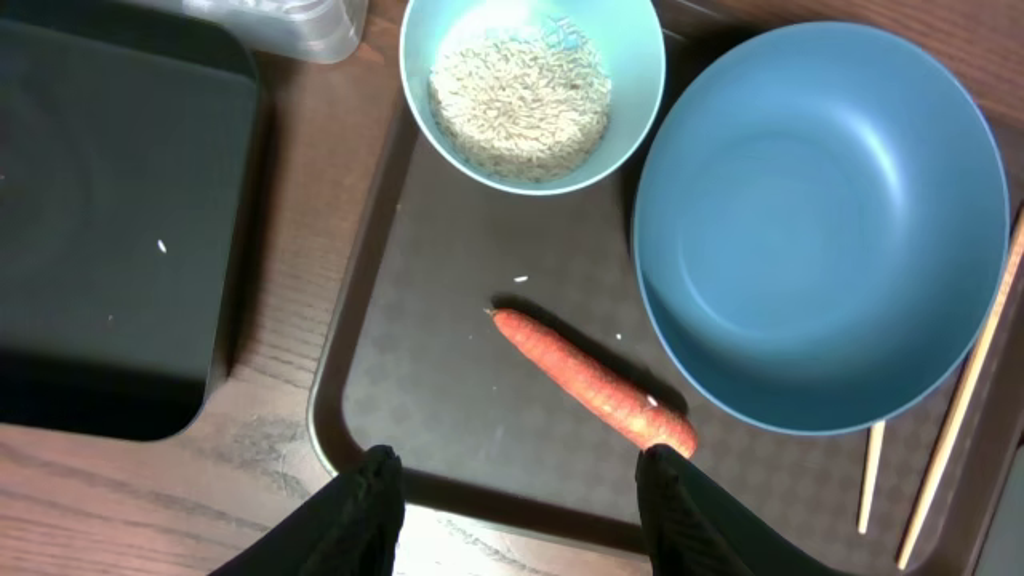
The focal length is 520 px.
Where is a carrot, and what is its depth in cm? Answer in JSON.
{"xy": [605, 392], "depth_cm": 26.9}
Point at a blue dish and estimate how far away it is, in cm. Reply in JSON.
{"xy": [823, 215], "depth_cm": 29.9}
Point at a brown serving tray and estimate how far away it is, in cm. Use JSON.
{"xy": [428, 389], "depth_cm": 28.1}
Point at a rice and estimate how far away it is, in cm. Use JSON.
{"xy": [520, 85], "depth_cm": 26.1}
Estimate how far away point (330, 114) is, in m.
0.267
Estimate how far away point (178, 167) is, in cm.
25.8
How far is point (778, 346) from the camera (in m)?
0.301
